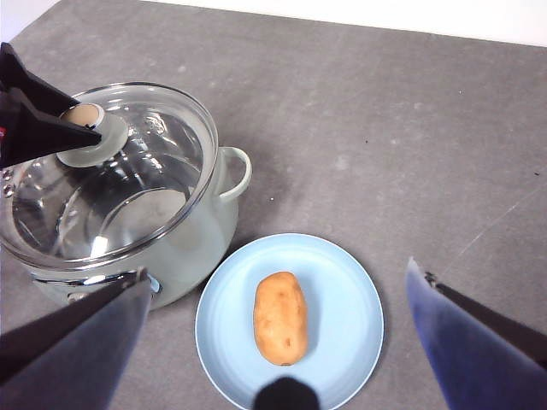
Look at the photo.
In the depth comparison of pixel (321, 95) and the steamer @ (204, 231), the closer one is the steamer @ (204, 231).
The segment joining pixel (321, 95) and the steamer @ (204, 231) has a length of 0.346 m.
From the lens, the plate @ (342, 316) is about 0.425 m away.
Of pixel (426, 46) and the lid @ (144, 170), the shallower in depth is the lid @ (144, 170).
